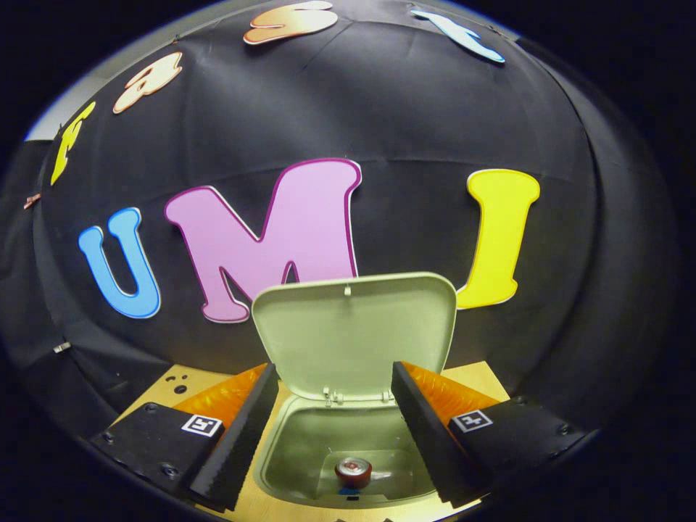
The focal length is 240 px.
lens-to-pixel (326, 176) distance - 31.3 centimetres.
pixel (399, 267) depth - 37.9 centimetres.
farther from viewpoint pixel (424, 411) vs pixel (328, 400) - Pixel (328, 400).
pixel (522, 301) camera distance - 41.3 centimetres.
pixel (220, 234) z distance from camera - 34.7 centimetres.
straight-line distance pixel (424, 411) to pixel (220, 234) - 38.7 centimetres.
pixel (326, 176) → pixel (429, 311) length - 24.5 centimetres.
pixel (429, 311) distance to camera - 19.1 centimetres.
